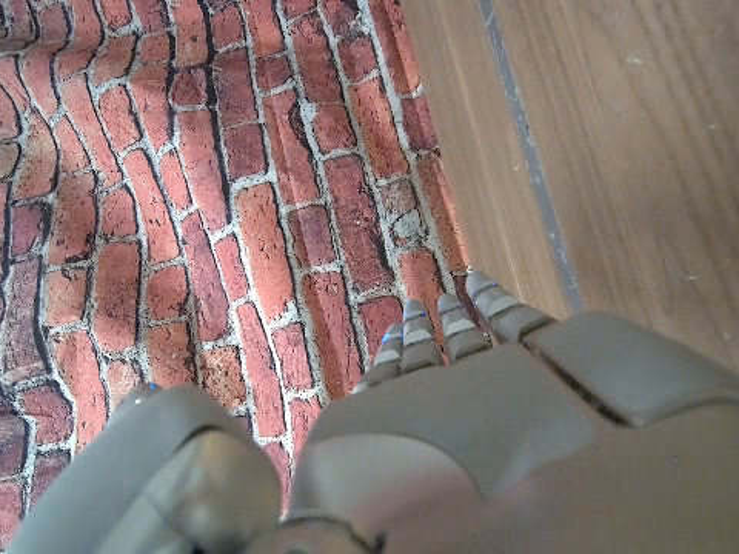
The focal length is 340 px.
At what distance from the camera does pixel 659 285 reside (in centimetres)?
15.8

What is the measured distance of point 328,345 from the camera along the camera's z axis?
0.455m

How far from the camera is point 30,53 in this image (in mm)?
629

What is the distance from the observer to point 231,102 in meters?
0.543

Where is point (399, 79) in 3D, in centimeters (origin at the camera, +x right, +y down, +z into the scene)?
(4.8, -29.0, 55.7)

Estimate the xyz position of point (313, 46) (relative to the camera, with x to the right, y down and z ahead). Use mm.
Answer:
(-96, -358, 589)

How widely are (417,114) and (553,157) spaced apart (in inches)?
14.62

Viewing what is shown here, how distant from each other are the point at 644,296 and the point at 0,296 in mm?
777

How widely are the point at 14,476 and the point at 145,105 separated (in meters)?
0.544

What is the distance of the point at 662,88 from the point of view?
0.133 meters

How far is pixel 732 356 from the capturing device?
131mm

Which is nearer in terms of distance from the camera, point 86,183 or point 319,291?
point 319,291

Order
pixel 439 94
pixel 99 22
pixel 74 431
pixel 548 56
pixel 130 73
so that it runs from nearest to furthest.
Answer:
pixel 548 56, pixel 439 94, pixel 74 431, pixel 130 73, pixel 99 22

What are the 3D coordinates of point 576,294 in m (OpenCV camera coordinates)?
(0.138, 0.011, 0.231)

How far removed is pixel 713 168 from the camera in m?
0.122

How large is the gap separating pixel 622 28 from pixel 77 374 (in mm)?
675

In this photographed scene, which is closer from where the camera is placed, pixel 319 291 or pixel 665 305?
pixel 665 305

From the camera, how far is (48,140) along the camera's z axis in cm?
62.5

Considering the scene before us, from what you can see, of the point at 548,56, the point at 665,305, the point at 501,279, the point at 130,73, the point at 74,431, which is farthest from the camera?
the point at 130,73

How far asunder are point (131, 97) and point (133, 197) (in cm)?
14.7

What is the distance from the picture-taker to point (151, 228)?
565 mm

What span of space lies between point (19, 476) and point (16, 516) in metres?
0.048

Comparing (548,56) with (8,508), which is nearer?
(548,56)
